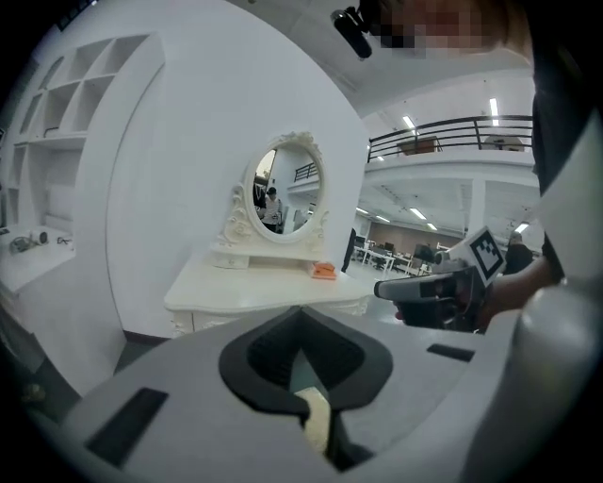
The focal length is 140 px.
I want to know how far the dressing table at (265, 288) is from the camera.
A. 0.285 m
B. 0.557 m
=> B.
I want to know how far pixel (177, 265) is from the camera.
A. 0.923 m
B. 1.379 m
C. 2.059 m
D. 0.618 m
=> D.
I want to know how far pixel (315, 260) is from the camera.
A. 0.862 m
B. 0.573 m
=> A.
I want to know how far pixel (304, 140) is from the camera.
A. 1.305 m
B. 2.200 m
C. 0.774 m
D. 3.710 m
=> C.
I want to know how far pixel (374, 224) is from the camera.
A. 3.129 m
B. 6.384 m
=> B.
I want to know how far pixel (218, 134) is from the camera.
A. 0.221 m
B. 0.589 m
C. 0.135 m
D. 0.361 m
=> B.
